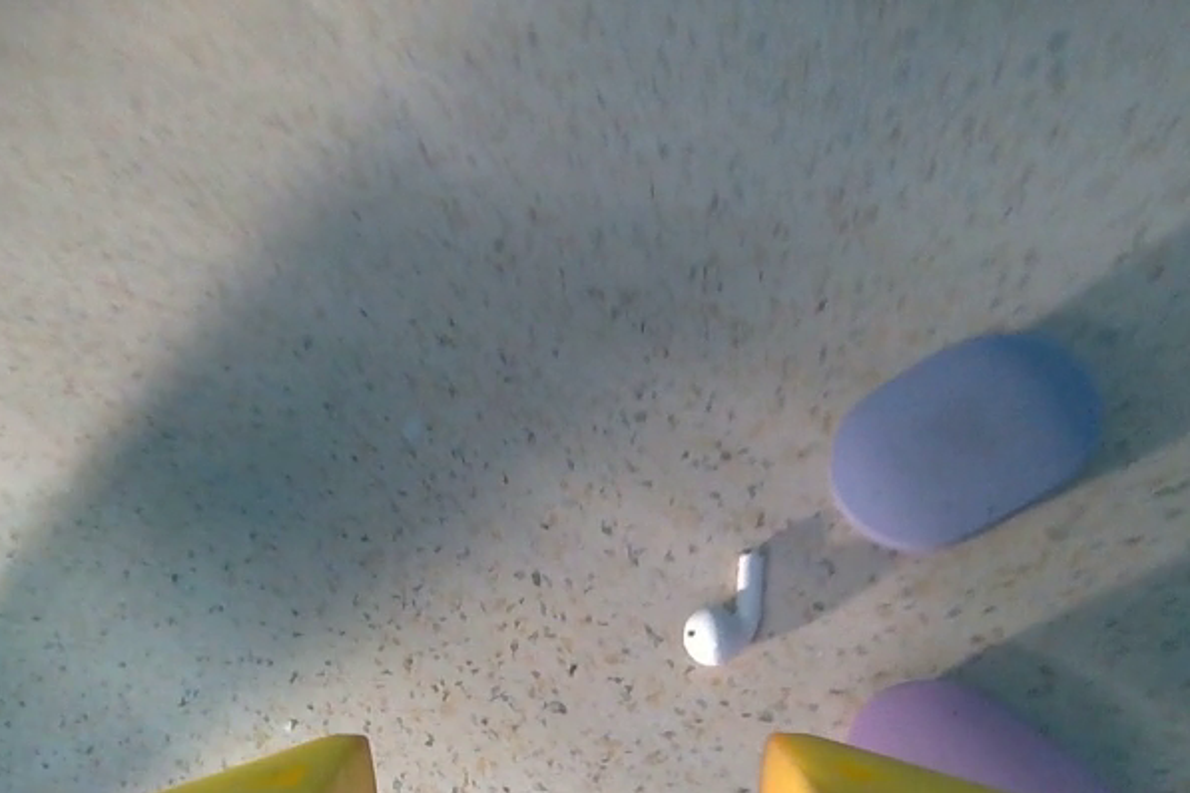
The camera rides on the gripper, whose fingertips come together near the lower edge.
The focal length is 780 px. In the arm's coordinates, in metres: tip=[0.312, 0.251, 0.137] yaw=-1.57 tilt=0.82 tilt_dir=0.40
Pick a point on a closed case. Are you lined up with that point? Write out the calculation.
Closed case: at (961, 441)
Spot straight below the gripper: (754, 739)
Offset right in the image ≈ 0.057 m
Offset up in the image ≈ 0.065 m
Image right, in the arm's axes = (cos(yaw), sin(yaw)) = (cos(-1.57), sin(-1.57)) = (0.001, -1.000)
Image up, in the arm's axes = (-sin(yaw), cos(yaw)) = (1.000, 0.001)
Move = offset right * image right + offset up * image up = 0.057 * (0.001, -1.000) + 0.065 * (1.000, 0.001) = (0.065, -0.057) m
New position = tip + move = (0.312, 0.251) + (0.065, -0.057) = (0.377, 0.194) m
Distance to move = sqrt(0.065^2 + (-0.057)^2) = 0.086 m
Lined up (within 0.02 m)? 0.086 >= 0.02, so no
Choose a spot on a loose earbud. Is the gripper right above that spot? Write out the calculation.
Loose earbud: at (722, 620)
Spot straight below the gripper: (754, 739)
Offset right in the image ≈ -0.003 m
Offset up in the image ≈ 0.030 m
Image right, in the arm's axes = (cos(yaw), sin(yaw)) = (cos(-1.57), sin(-1.57)) = (0.001, -1.000)
Image up, in the arm's axes = (-sin(yaw), cos(yaw)) = (1.000, 0.001)
Move = offset right * image right + offset up * image up = -0.003 * (0.001, -1.000) + 0.030 * (1.000, 0.001) = (0.030, 0.003) m
New position = tip + move = (0.312, 0.251) + (0.030, 0.003) = (0.342, 0.254) m
Distance to move = sqrt(0.030^2 + 0.003^2) = 0.030 m
Lined up (within 0.02 m)? 0.030 >= 0.02, so no
